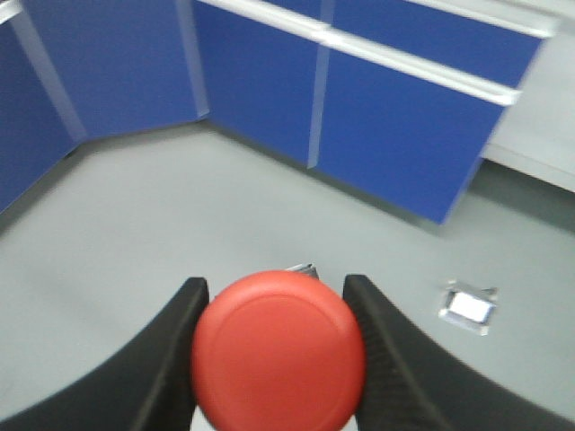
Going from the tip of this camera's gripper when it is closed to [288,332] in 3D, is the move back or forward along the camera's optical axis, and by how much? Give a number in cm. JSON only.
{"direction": "back", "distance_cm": 1.8}

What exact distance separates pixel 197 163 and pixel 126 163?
221 millimetres

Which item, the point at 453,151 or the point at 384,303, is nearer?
the point at 384,303

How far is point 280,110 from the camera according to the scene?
1.228 m

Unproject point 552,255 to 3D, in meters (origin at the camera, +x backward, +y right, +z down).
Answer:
(-1.239, 0.757, 0.165)

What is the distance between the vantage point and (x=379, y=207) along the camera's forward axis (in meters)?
1.276

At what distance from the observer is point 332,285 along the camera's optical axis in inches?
44.02

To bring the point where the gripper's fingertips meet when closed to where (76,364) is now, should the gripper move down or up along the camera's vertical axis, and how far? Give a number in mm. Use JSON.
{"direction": "down", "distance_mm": 349}

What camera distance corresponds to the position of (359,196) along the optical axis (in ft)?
4.317

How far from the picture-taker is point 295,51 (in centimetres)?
105.5

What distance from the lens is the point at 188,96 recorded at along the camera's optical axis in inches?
52.95

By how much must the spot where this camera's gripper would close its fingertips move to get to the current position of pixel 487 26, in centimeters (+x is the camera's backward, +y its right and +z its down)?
(-65.2, 36.0, -32.4)

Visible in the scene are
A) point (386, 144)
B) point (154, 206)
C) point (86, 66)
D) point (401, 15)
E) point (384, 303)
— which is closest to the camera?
point (384, 303)

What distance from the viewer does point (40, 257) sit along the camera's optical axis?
1.159 m

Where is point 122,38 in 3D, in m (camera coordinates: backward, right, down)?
(-1.140, -0.398, -0.404)

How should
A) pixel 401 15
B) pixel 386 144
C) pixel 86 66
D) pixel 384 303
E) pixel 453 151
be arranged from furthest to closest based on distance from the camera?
pixel 86 66
pixel 386 144
pixel 453 151
pixel 401 15
pixel 384 303

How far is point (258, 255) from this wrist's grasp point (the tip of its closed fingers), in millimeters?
1066

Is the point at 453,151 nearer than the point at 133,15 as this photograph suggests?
Yes

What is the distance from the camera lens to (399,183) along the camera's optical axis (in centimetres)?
117.0

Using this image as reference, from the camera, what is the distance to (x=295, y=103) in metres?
1.182

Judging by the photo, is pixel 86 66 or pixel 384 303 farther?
pixel 86 66

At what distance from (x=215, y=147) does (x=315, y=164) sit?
373 millimetres

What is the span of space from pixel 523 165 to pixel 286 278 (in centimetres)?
131.7

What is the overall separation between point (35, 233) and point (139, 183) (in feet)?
0.994

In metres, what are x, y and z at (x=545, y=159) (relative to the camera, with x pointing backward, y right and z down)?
(-1.193, 0.712, -0.098)

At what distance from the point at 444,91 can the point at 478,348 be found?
25.16 inches

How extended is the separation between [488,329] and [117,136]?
1.212 meters
